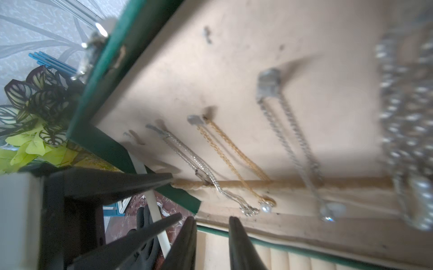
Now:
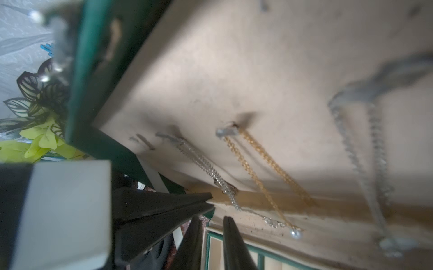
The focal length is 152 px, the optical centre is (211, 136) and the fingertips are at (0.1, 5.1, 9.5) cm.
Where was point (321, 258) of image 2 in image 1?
[285, 235]
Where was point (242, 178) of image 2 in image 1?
[218, 168]
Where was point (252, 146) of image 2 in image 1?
[219, 134]
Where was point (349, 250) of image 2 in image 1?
[304, 225]
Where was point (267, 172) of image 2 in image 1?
[234, 158]
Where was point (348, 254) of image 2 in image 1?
[304, 229]
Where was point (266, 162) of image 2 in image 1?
[231, 148]
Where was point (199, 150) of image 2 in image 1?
[181, 142]
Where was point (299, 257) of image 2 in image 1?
[267, 237]
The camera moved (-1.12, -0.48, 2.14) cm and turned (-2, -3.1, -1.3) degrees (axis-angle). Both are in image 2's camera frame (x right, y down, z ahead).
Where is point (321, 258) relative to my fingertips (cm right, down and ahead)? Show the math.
In image 1: (285, 235)
Lens distortion: small
Corrected for the turn = (285, 235) rotated by (2, 3.1, 1.3) degrees = (291, 232)
Shift in x = 291 - 321 = -30 px
Pixels from centre = 291 - 211 = 80 px
Depth = (focal length · move right - pixels from centre · move ahead) / shift = (152 · (-1.12) - 80 · 2.14) / (-30) = (-170.24 - 171.2) / (-30) = -341.44 / (-30) = 11.4 cm
Right of the camera ≈ 8.3 cm
Down from the camera ≈ 8.6 cm
From the fingertips = (right, down, depth) - fingertips = (8.3, 8.6, 11.4) - (0.1, 5.1, 9.5) = (8.2, 3.5, 1.9) cm
Between the fingers? no
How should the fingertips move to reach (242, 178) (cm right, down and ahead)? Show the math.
In image 1: (218, 168)
Lens distortion: small
Corrected for the turn = (218, 168) rotated by (2, 3.1, 1.3) degrees = (226, 163)
Shift in x = 226 - 242 = -16 px
Pixels from centre = 226 - 211 = 15 px
Depth = (focal length · move right - pixels from centre · move ahead) / shift = (152 · (-1.12) - 15 · 2.14) / (-16) = (-170.24 - 32.1) / (-16) = -202.34 / (-16) = 12.6 cm
Right of the camera ≈ 2.5 cm
Down from the camera ≈ 3.3 cm
From the fingertips = (right, down, depth) - fingertips = (2.5, 3.3, 12.6) - (0.1, 5.1, 9.5) = (2.4, -1.8, 3.1) cm
Between the fingers? no
